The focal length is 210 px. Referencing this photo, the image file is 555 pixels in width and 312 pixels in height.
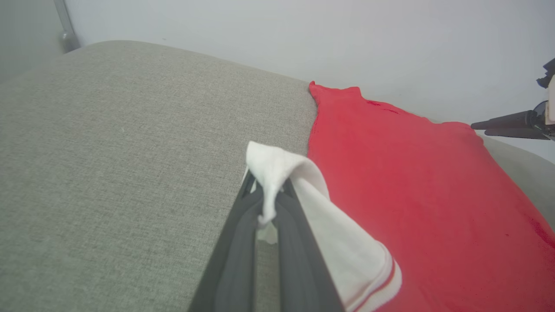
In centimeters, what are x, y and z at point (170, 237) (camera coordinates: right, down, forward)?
(-7.7, 6.5, 15.5)

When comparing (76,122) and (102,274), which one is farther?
(76,122)

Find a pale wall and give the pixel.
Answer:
(304, 39)

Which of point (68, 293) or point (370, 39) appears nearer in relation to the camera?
point (68, 293)

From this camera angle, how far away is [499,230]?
0.728ft

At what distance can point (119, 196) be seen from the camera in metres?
0.166

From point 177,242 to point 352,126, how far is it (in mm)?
264

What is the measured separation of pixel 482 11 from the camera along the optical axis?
445 mm

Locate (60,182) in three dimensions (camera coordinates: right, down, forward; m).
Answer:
(-0.171, 0.026, 0.163)

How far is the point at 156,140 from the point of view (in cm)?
21.2

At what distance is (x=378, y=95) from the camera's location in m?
0.607

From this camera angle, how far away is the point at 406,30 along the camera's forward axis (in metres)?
0.492

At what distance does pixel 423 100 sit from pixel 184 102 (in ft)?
2.115

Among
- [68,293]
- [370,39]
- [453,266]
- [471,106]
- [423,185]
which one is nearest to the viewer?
[68,293]

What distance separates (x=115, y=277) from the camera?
0.436 ft

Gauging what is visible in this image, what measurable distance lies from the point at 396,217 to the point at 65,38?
86.7cm

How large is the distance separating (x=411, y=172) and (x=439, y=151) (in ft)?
0.336

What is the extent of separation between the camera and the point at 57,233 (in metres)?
0.139
